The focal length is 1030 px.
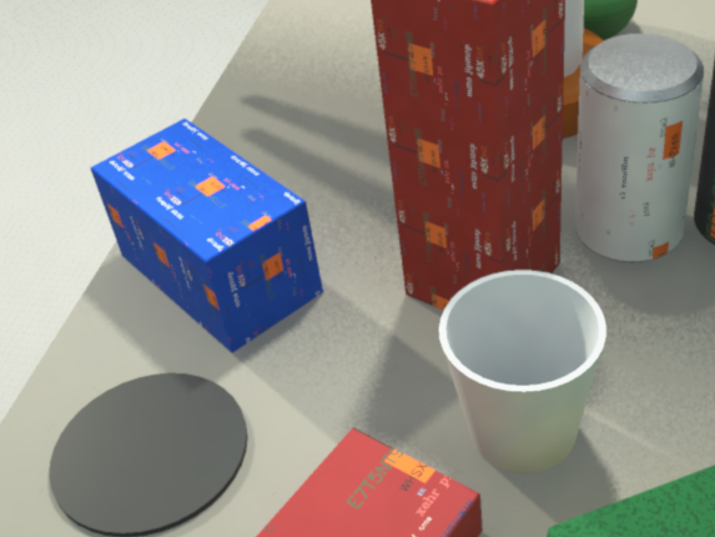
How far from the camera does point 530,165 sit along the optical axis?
530 mm

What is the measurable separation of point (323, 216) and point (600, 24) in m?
0.27

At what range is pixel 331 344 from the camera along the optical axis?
1.936 ft

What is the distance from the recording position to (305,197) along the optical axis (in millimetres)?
691

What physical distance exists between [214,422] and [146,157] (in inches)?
6.64

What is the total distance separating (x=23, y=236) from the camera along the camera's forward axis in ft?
6.74

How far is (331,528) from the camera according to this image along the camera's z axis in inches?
18.26

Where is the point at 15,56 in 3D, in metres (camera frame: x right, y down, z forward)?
(-0.836, -0.519, 2.579)

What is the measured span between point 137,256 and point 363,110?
0.21 m

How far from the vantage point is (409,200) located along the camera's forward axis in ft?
1.82

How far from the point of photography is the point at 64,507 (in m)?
0.53

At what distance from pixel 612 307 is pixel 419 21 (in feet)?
0.70

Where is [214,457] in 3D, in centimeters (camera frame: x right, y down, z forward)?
(-7.3, 9.7, 53.6)

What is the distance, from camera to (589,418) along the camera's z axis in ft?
1.74

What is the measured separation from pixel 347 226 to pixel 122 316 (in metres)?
0.15

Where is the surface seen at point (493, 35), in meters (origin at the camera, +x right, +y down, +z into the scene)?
(0.060, -0.102, 0.448)

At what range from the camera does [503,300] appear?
511 mm
